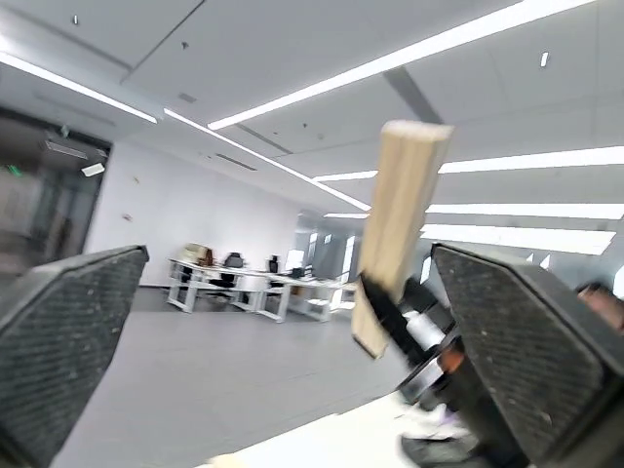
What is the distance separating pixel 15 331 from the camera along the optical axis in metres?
0.049

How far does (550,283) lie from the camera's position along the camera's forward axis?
59 millimetres

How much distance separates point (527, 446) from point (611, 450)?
1.5 centimetres

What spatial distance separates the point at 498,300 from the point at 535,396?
0.064 feet

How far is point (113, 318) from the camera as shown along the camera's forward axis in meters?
0.078

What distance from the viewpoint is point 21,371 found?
5.0cm

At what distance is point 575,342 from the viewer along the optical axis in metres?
0.049

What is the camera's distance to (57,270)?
0.061m

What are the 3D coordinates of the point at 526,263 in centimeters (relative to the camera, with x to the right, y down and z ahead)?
(4.9, 0.4, 6.6)

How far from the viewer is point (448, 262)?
0.287 ft

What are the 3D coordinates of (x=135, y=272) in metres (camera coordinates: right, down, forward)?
(-0.051, 0.008, 0.088)

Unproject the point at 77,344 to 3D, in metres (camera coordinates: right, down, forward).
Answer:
(-0.050, 0.022, 0.064)

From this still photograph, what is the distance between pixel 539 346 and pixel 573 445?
0.053ft

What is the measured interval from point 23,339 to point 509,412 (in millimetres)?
95

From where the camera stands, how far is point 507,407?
0.063m

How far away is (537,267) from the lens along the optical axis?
65mm
